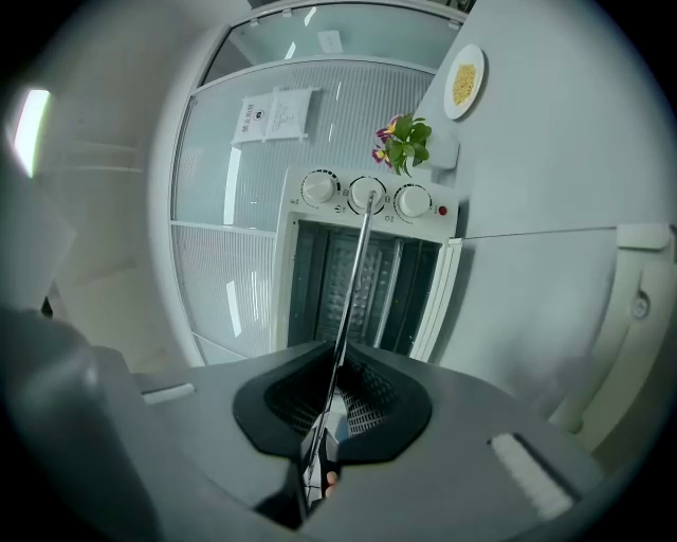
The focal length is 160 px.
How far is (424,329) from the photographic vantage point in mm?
216

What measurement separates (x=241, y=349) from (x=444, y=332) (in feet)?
4.90

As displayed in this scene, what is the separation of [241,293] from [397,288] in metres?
1.04

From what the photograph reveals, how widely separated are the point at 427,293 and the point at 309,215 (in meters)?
0.22

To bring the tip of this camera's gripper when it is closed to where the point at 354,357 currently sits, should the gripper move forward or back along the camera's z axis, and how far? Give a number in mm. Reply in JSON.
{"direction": "back", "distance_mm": 20}

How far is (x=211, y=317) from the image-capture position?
43.19 inches

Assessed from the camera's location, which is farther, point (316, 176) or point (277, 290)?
point (277, 290)

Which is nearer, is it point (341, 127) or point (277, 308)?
point (277, 308)

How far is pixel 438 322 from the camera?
0.618 ft

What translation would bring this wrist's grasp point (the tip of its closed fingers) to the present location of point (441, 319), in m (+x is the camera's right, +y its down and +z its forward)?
(0.140, 0.016, 0.077)

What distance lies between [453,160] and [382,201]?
17.4 cm

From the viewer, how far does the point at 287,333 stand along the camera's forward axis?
0.24m

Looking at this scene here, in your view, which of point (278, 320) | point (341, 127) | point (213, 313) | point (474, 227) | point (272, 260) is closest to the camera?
point (474, 227)

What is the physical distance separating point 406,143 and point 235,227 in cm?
96.2

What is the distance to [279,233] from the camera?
0.21m

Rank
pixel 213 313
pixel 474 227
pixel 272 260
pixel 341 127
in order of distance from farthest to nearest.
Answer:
pixel 213 313, pixel 272 260, pixel 341 127, pixel 474 227

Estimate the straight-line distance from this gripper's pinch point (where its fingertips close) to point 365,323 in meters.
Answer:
0.39

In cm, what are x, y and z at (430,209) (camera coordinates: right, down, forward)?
(11.8, -7.6, 18.8)

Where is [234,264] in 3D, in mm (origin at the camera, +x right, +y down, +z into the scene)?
(-672, -16, 910)

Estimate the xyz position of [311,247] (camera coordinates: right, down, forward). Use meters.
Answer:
(-0.050, -0.034, 0.275)

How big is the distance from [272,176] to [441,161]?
2.622 feet

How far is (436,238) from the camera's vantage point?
198 millimetres

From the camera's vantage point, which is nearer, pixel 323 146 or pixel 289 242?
pixel 289 242

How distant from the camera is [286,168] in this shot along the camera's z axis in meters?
0.72

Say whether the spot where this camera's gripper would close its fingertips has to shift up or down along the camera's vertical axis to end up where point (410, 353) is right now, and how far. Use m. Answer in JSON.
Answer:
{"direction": "down", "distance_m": 0.108}

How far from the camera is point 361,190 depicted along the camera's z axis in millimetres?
180

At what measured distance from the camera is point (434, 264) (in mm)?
251
